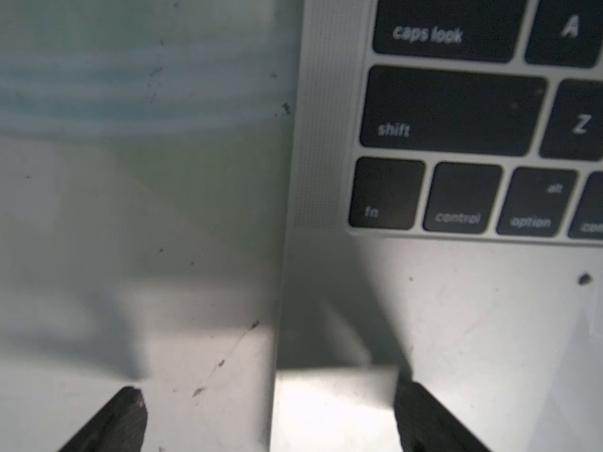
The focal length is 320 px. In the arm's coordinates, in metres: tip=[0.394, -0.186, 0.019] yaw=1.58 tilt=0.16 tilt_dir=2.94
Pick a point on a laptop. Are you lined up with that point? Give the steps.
Laptop: at (508, 261)
Where the gripper would land: (270, 388)
Offset right in the picture: about 0.061 m
Offset up in the picture: about 0.040 m
Picture right, in the arm's axes = (cos(yaw), sin(yaw)) = (cos(1.58), sin(1.58)) = (-0.009, 1.000)
Picture up, in the arm's axes = (-sin(yaw), cos(yaw)) = (-1.000, -0.009)
Move = offset right * picture right + offset up * picture up = 0.061 * (-0.009, 1.000) + 0.040 * (-1.000, -0.009) = (-0.041, 0.061) m
Goal = tip + move = (0.394, -0.186) + (-0.041, 0.061) = (0.353, -0.125) m
Length of the move = sqrt((-0.041)^2 + 0.061^2) = 0.073 m
Lined up (within 0.02 m)? 0.073 >= 0.02, so no
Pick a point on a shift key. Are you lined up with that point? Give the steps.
Shift key: at (429, 110)
Where the gripper would land: (270, 388)
Offset right in the picture: about 0.036 m
Offset up in the picture: about 0.076 m
Picture right, in the arm's axes = (cos(yaw), sin(yaw)) = (cos(1.58), sin(1.58)) = (-0.009, 1.000)
Picture up, in the arm's axes = (-sin(yaw), cos(yaw)) = (-1.000, -0.009)
Move = offset right * picture right + offset up * picture up = 0.036 * (-0.009, 1.000) + 0.076 * (-1.000, -0.009) = (-0.076, 0.035) m
Goal = tip + move = (0.394, -0.186) + (-0.076, 0.035) = (0.318, -0.151) m
Length of the move = sqrt((-0.076)^2 + 0.035^2) = 0.084 m
Lined up (within 0.02 m)? 0.084 >= 0.02, so no
